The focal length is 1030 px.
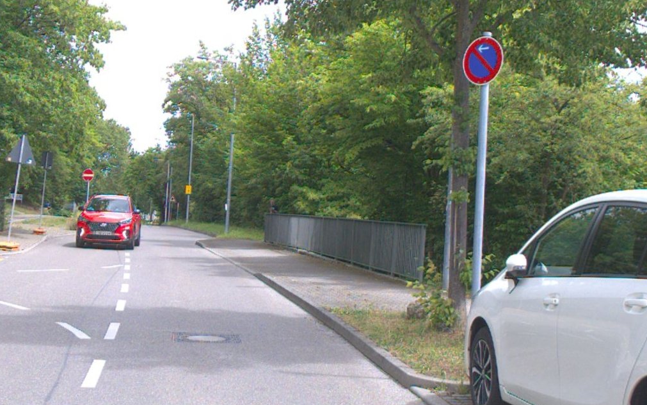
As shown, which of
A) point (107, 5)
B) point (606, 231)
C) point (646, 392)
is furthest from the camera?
point (107, 5)

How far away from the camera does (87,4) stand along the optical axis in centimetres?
3438

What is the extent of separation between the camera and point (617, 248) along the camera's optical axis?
5972 mm

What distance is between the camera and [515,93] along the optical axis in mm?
18786

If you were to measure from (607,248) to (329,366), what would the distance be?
4.45m

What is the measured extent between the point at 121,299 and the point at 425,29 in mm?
6528

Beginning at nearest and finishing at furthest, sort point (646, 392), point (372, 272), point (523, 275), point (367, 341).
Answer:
point (646, 392), point (523, 275), point (367, 341), point (372, 272)

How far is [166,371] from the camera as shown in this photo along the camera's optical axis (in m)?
9.37

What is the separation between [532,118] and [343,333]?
693cm

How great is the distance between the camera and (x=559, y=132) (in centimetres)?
1780

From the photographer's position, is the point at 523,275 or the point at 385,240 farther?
the point at 385,240

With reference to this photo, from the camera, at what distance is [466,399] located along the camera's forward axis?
27.4 ft

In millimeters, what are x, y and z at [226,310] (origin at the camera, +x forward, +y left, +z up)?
(14888, 1409, -1489)

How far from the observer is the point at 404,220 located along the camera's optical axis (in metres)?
25.3

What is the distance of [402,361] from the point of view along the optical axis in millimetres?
9785

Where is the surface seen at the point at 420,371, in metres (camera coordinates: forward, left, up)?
(9.16, -0.84, -1.41)

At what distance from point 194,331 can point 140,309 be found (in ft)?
7.97

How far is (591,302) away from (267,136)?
31023 mm

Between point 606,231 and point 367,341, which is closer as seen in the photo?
point 606,231

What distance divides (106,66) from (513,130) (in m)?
20.0

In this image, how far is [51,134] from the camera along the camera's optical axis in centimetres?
3333

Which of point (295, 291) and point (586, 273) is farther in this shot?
point (295, 291)

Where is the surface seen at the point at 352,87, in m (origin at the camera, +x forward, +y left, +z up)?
(22.21, -0.62, 2.34)
